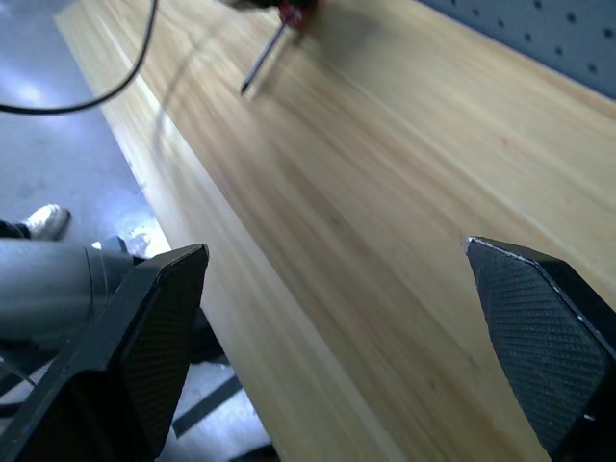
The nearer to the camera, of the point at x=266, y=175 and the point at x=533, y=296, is the point at x=533, y=296.
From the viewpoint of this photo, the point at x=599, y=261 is 19.7 cm away.
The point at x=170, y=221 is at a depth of 29.4 cm.
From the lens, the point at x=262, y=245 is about 25.9 cm away.
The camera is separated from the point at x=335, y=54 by 32.7 cm.
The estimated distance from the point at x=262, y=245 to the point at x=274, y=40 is 20.8 cm.
